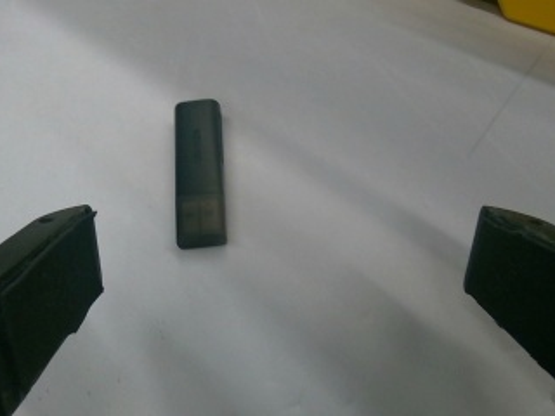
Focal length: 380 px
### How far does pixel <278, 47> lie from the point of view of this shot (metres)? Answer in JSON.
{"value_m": 0.182}

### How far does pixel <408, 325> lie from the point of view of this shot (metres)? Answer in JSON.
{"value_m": 0.110}

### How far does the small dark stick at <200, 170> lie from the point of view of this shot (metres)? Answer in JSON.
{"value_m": 0.129}

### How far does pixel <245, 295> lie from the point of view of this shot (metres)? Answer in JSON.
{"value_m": 0.114}

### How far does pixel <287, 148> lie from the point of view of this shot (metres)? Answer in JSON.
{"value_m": 0.146}

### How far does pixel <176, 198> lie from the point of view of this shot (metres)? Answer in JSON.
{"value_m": 0.125}

